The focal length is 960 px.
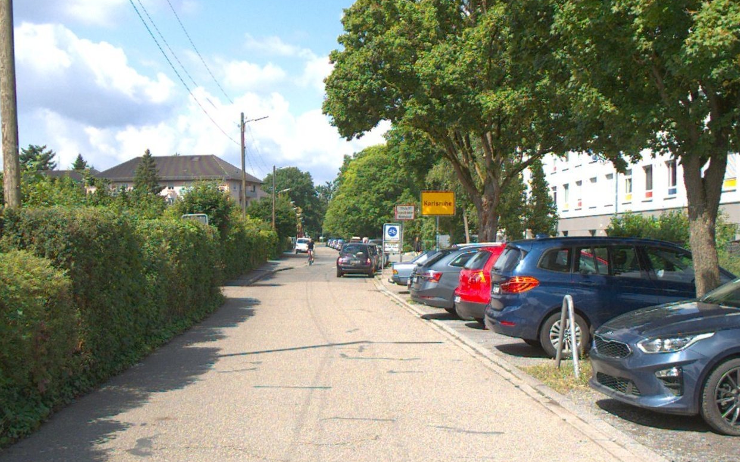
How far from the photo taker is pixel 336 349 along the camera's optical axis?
14161 millimetres

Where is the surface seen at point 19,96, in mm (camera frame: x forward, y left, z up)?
(10634, 3931, 1433)

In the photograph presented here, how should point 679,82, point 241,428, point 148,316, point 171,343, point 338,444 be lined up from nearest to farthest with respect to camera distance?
1. point 338,444
2. point 241,428
3. point 679,82
4. point 148,316
5. point 171,343

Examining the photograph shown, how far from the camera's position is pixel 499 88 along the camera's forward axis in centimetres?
2277

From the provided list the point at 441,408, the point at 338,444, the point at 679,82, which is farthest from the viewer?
the point at 679,82

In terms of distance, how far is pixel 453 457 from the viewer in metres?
6.97

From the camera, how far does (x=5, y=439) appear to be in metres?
7.08

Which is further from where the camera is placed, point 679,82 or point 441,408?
point 679,82

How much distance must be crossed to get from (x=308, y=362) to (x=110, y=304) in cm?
314

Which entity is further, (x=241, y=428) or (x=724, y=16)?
(x=724, y=16)

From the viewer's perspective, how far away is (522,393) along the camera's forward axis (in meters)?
10.2

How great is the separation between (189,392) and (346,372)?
93.4 inches

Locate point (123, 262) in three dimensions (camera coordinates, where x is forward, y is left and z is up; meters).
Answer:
(11.10, 2.88, -0.34)

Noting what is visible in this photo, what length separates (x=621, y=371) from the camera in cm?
860

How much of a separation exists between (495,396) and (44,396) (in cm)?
445

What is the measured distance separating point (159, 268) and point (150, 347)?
137 cm

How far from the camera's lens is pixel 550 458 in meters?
6.96

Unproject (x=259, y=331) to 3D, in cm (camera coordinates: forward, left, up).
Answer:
(1693, 196, -169)

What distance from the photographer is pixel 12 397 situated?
792 centimetres

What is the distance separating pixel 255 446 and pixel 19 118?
17.0 ft

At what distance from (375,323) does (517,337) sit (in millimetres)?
6132

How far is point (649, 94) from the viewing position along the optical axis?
10877 mm

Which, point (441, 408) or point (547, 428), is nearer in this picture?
point (547, 428)
